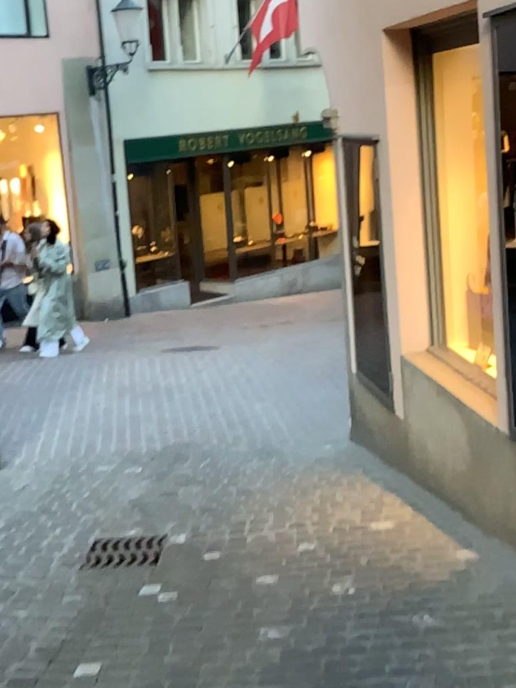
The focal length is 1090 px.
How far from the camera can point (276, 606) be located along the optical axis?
160 inches

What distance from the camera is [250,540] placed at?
4.90 m

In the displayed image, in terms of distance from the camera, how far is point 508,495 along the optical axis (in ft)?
15.2

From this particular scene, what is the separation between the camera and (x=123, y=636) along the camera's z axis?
12.8 ft

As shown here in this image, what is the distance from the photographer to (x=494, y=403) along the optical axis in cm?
466

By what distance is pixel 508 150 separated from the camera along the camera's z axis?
425 centimetres

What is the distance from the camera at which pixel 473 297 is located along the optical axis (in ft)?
15.3

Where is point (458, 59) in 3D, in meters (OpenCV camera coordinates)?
(0.88, -1.25, 4.73)

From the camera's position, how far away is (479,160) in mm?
4401

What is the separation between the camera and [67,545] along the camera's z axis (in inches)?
197

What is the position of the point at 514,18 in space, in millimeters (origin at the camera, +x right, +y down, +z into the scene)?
(979, -1243, 4126)
